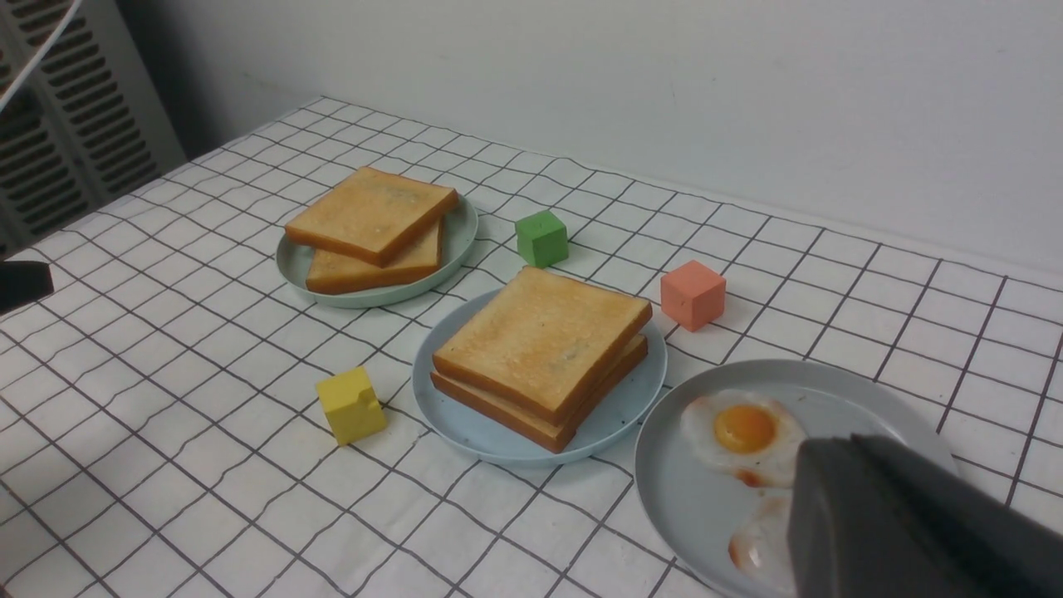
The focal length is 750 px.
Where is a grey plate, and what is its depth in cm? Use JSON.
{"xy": [699, 501], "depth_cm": 46.0}
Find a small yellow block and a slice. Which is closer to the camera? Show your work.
Small yellow block: pixel (355, 418), depth ≈ 52.0 cm
Slice: pixel (363, 223), depth ≈ 68.9 cm
Comparison: 52.0 < 68.9
Closer to the camera: small yellow block
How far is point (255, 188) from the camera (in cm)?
83.7
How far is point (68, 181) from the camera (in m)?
1.152
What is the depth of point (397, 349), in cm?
60.3
